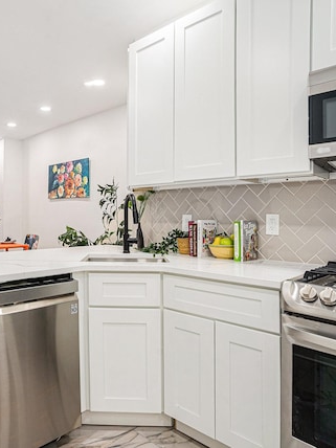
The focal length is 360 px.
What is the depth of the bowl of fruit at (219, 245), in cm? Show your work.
Edges: (208, 246), (233, 246)
Real size ≈ 16.0 cm
Apparent size = 233 − 208 = 25 px
Distance from the camera = focal length × real size ÷ apparent size = 360 × 16.0 ÷ 25 = 230.4 cm
